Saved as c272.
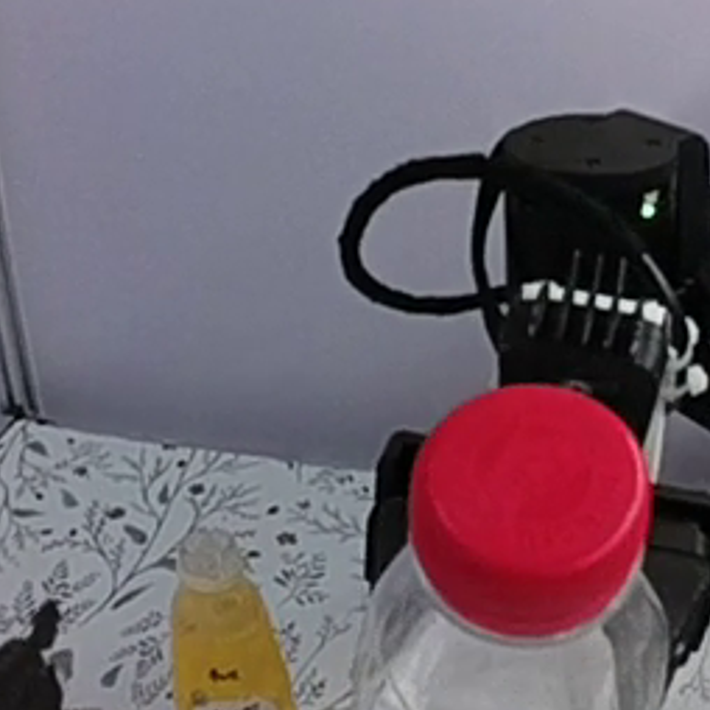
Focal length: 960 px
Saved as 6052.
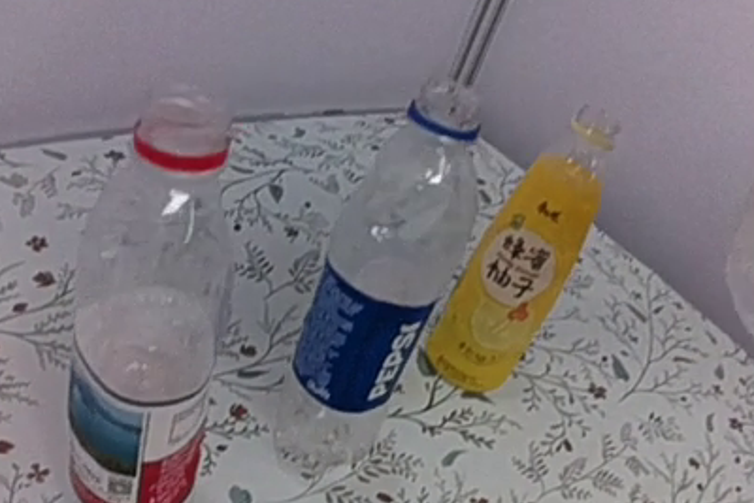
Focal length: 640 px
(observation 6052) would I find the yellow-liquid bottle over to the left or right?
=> right
